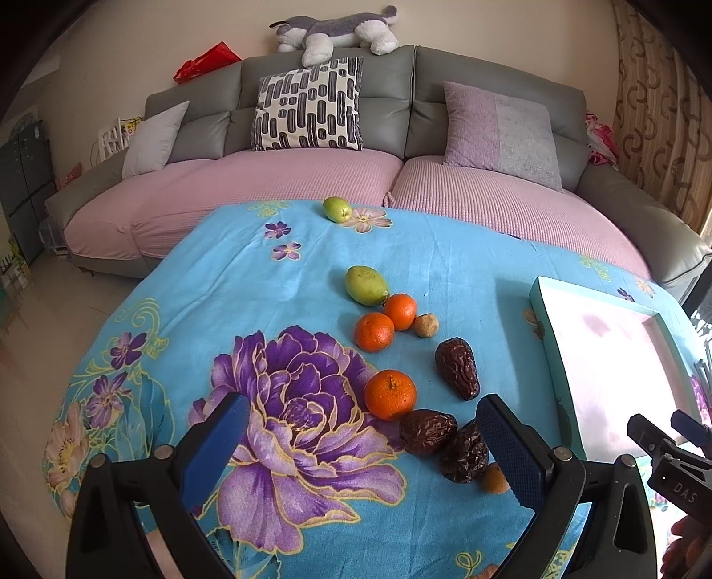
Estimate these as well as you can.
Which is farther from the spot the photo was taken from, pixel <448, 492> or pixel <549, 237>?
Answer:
pixel <549, 237>
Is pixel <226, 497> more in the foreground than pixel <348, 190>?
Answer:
yes
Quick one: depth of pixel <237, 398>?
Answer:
9.6 cm
